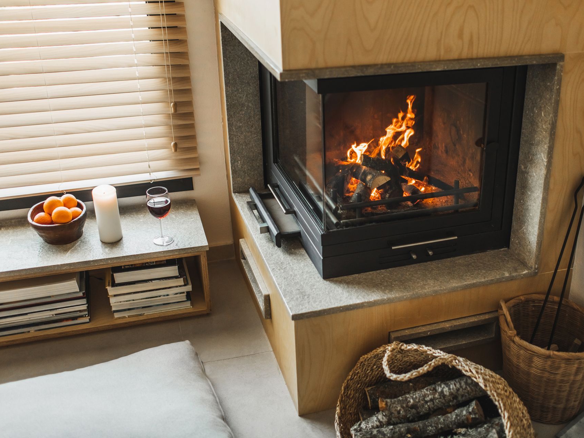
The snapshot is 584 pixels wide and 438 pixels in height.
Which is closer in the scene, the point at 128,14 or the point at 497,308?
the point at 497,308

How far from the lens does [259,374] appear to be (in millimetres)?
2222

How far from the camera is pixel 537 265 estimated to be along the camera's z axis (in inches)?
79.6

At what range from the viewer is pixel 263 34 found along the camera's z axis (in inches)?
69.1

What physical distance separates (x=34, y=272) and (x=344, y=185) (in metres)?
1.20

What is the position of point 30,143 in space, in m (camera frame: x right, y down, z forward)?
(-1.07, -0.31, 2.54)

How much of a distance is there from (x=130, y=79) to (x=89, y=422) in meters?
1.36

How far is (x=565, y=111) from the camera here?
1853 mm

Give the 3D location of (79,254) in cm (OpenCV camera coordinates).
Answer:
(-82, 14, 238)

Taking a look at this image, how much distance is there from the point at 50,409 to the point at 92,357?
0.42 metres

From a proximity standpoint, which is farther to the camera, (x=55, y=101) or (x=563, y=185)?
(x=55, y=101)

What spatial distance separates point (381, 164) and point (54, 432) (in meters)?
1.30

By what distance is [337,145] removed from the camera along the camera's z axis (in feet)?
6.37

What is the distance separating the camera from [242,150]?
2.66 meters

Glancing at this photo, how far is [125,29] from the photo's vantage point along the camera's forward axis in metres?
2.48

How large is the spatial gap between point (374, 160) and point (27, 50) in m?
1.43

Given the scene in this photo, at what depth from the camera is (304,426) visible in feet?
6.54

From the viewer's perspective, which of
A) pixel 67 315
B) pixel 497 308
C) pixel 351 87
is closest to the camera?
pixel 351 87

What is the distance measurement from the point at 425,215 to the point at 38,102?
1596 millimetres

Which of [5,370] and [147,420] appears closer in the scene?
[147,420]

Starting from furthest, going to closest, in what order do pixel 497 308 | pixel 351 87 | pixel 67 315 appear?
pixel 67 315, pixel 497 308, pixel 351 87

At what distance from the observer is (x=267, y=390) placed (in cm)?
214

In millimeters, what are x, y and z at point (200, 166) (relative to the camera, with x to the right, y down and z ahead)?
(-412, -236, 2790)
